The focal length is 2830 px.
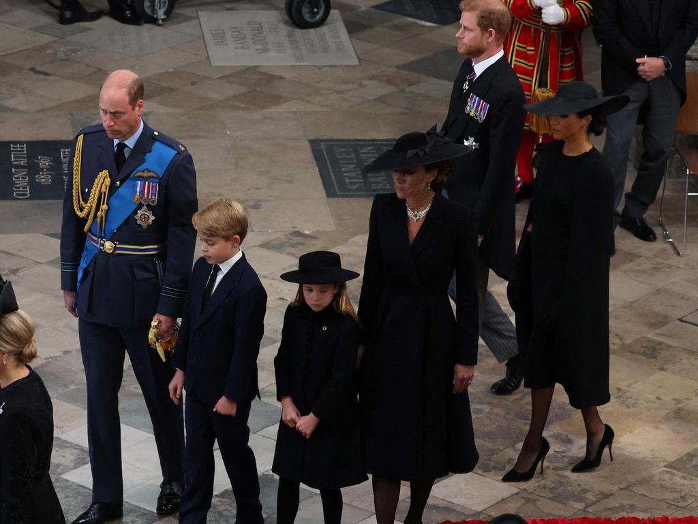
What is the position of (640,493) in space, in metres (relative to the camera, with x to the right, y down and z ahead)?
(1.37, 1.08, 13.26)

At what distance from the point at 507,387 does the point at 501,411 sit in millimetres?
373

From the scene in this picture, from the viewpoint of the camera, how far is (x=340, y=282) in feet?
37.1

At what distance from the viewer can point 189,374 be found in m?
11.8

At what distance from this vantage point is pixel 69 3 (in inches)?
1089

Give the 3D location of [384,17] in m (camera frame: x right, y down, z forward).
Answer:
(0.37, -2.54, 29.42)

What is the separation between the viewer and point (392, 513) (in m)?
11.9

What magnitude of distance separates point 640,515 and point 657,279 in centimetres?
584

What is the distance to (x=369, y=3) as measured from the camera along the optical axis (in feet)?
99.1

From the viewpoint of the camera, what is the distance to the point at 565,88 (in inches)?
512

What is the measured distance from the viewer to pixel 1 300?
409 inches

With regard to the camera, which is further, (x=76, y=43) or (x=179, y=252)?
(x=76, y=43)

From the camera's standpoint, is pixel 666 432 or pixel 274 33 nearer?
pixel 666 432

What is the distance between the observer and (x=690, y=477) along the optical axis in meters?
13.6

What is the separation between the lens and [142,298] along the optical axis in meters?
12.2

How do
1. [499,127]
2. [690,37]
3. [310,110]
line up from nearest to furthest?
[499,127] → [690,37] → [310,110]

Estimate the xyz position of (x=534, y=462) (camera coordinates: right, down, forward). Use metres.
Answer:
(0.89, 0.96, 13.52)

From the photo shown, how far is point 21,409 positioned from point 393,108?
577 inches

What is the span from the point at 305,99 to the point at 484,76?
1046cm

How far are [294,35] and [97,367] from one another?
50.6 ft

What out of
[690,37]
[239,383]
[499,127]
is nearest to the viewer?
[239,383]

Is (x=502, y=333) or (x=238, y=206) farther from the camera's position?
(x=502, y=333)

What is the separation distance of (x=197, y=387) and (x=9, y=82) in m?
13.2
